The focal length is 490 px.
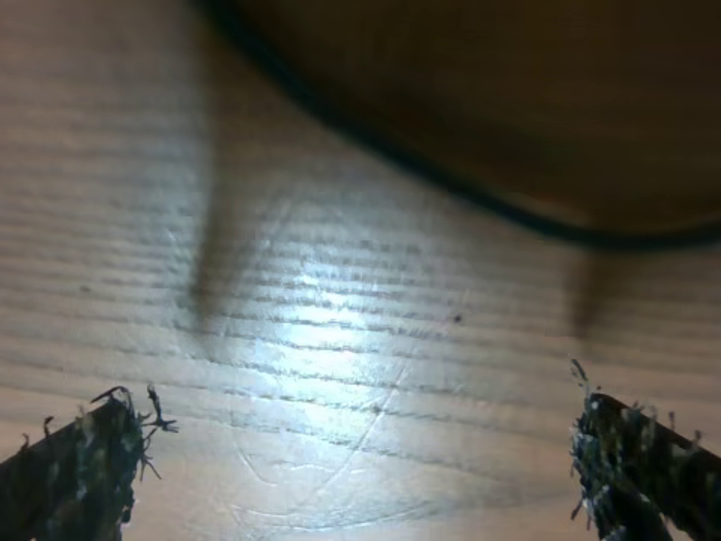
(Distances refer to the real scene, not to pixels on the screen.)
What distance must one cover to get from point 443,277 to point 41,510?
0.273 ft

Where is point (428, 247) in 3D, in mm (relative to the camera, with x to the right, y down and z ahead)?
(14, -5, 102)

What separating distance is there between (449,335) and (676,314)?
49 millimetres

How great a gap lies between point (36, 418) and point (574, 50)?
0.503 ft

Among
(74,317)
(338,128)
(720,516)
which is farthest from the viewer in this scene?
(74,317)

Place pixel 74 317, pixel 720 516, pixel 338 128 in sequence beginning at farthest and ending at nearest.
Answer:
pixel 74 317 > pixel 338 128 > pixel 720 516

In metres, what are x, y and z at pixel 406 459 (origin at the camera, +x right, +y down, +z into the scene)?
(0.012, 0.049, 0.128)

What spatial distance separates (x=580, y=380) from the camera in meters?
0.115

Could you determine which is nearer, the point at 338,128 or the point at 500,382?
the point at 338,128

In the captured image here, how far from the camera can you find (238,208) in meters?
0.100

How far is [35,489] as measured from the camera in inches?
2.91

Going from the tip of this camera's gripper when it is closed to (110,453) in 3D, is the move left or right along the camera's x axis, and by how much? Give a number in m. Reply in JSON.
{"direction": "left", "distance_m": 0.047}

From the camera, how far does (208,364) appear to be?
0.387ft

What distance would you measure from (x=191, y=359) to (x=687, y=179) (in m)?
0.113

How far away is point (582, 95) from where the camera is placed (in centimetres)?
8.8

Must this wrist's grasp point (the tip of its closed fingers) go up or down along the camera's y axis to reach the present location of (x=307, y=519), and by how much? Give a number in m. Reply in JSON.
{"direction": "down", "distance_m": 0.037}

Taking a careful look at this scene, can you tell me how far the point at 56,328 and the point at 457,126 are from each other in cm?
10.3

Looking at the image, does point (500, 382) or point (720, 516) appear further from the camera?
point (500, 382)

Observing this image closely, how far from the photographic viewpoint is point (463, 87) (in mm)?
89

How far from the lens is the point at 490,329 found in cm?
11.0

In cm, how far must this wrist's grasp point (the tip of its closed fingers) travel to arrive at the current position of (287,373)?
2.9

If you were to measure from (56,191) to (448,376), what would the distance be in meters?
0.096

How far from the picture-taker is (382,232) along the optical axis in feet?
0.333

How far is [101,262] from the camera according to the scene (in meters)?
0.107

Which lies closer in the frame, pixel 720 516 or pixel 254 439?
pixel 720 516

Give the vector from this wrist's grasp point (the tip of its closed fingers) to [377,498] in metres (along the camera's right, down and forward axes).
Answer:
(0.008, 0.029, 0.041)

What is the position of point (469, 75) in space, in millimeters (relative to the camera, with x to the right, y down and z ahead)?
(20, -35, 88)
